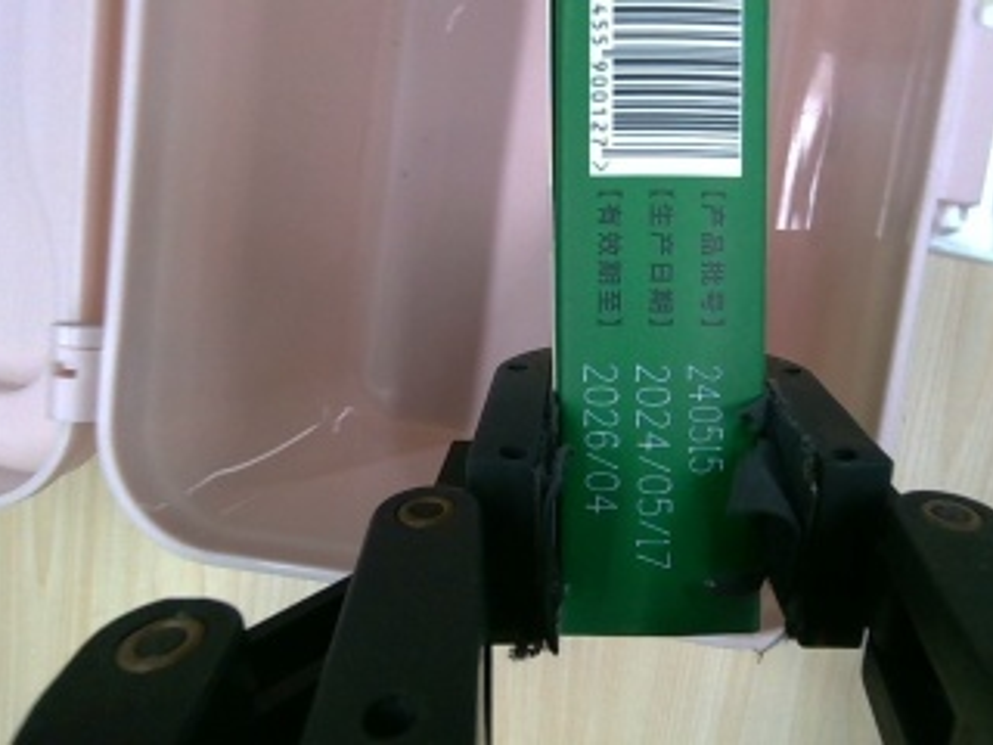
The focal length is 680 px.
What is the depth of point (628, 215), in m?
0.087
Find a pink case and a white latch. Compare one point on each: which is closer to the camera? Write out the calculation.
Pink case: at (290, 147), depth ~ 19.5 cm
White latch: at (76, 339), depth ~ 13.2 cm
Depths: 13.2 < 19.5
Closer to the camera: white latch
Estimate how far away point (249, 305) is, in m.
0.182
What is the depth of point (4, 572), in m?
0.279
